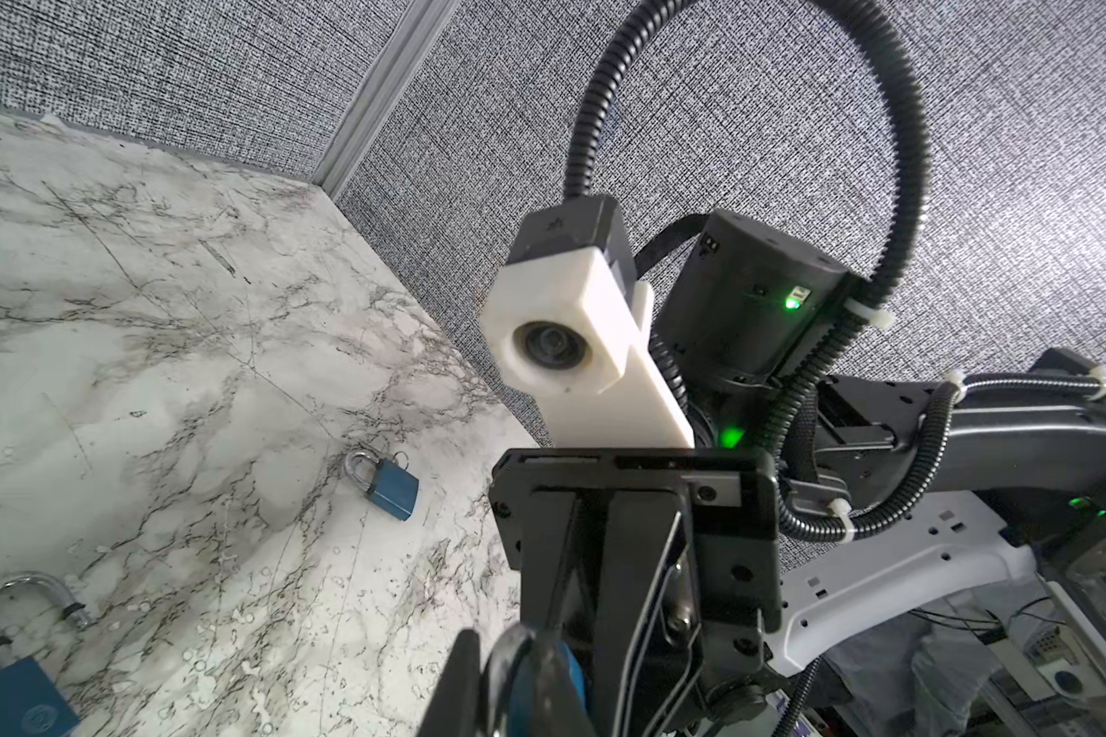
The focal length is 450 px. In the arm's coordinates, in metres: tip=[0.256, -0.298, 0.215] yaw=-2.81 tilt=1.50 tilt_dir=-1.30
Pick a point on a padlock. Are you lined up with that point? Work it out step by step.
Padlock: pixel (390, 490)
Going straight down, the gripper lands at: (498, 660)
Gap right in the image ~ 0.049 m (as if seen from straight overhead; perspective puts the point's pixel left of the landing spot)
Gap up in the image ~ 0.240 m
Image right, in the arm's axes = (cos(yaw), sin(yaw)) = (cos(-2.81), sin(-2.81)) = (-0.946, -0.326)
Image up, in the arm's axes = (-sin(yaw), cos(yaw)) = (0.326, -0.946)
Move = gap right * image right + gap up * image up = 0.049 * (-0.946, -0.326) + 0.240 * (0.326, -0.946) = (0.032, -0.243) m
Goal = tip + move = (0.256, -0.298) + (0.032, -0.243) = (0.288, -0.541) m
Length of the move = sqrt(0.032**2 + (-0.243)**2) = 0.245 m
Lined up (within 0.02 m)? 0.245 >= 0.02, so no
